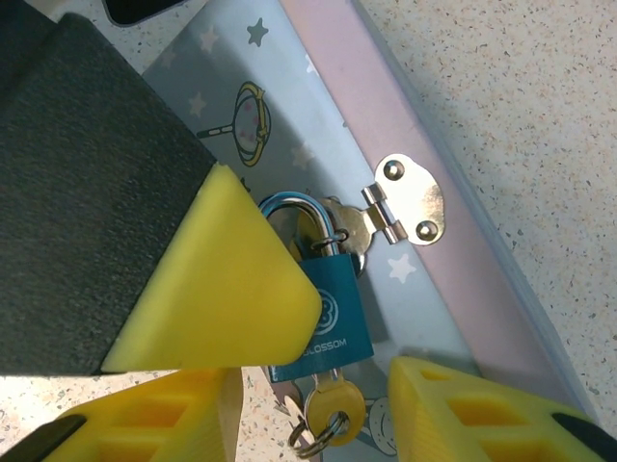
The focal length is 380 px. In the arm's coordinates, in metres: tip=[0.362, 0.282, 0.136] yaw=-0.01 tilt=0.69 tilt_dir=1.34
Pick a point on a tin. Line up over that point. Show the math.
Tin: at (290, 91)
Going straight down, the gripper lands at: (315, 374)
Error right in the image ≈ -0.007 m
Error up in the image ≈ 0.072 m
Image right, in the arm's axes = (cos(yaw), sin(yaw)) = (cos(-0.01), sin(-0.01)) = (1.000, -0.010)
Image up, in the arm's axes = (-sin(yaw), cos(yaw)) = (0.010, 1.000)
Move = error right × image right + error up × image up = -0.007 × (1.000, -0.010) + 0.072 × (0.010, 1.000) = (-0.006, 0.072) m
Goal = tip + move = (0.362, 0.282) + (-0.006, 0.072) = (0.356, 0.354) m
Length of the move = √((-0.006)² + 0.072²) = 0.072 m
Lined up already (within 0.02 m)? 0.072 ≥ 0.02, so no
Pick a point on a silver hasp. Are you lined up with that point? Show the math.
Silver hasp: at (407, 201)
Going straight down, the gripper lands at: (315, 374)
Error right in the image ≈ 0.020 m
Error up in the image ≈ 0.040 m
Image right, in the arm's axes = (cos(yaw), sin(yaw)) = (cos(-0.01), sin(-0.01)) = (1.000, -0.010)
Image up, in the arm's axes = (-sin(yaw), cos(yaw)) = (0.010, 1.000)
Move = error right × image right + error up × image up = 0.020 × (1.000, -0.010) + 0.040 × (0.010, 1.000) = (0.020, 0.040) m
Goal = tip + move = (0.362, 0.282) + (0.020, 0.040) = (0.382, 0.322) m
Length of the move = √(0.020² + 0.040²) = 0.045 m
Lined up (within 0.02 m)? 0.045 ≥ 0.02, so no
